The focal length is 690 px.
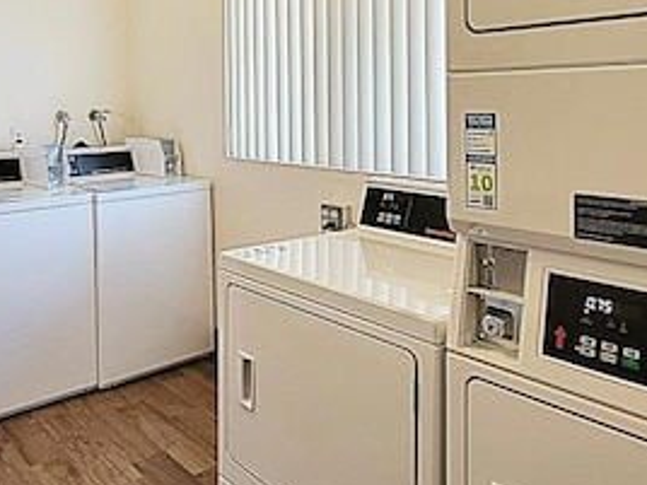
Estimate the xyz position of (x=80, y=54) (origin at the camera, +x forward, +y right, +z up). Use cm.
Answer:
(370, -139, 107)

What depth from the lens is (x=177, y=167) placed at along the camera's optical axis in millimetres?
3691

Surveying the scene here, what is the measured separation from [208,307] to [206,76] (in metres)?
1.21

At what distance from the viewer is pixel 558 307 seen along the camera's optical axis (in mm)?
1312

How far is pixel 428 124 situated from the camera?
254 cm

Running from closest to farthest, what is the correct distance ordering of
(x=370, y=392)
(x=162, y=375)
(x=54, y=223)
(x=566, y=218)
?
(x=566, y=218), (x=370, y=392), (x=54, y=223), (x=162, y=375)

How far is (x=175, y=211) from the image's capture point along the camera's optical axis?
3.42 m

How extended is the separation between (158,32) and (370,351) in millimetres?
2738

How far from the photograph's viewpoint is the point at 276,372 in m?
1.85

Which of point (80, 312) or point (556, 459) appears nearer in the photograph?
point (556, 459)

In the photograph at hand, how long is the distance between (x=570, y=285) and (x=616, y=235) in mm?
139

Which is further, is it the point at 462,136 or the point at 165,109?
the point at 165,109

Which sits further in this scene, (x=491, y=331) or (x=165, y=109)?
(x=165, y=109)

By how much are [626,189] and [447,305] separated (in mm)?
528

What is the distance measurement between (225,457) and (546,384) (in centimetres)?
105

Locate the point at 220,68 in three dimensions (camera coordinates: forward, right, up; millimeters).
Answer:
(3349, -517, 872)

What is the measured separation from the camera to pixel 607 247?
47.6 inches

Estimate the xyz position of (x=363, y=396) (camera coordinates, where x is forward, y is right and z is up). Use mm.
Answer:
(1645, 70, -322)

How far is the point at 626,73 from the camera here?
1.13 meters

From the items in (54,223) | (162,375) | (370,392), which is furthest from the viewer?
(162,375)

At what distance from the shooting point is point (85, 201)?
3.06 m

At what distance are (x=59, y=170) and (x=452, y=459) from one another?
8.24 ft

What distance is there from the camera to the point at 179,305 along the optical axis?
353cm
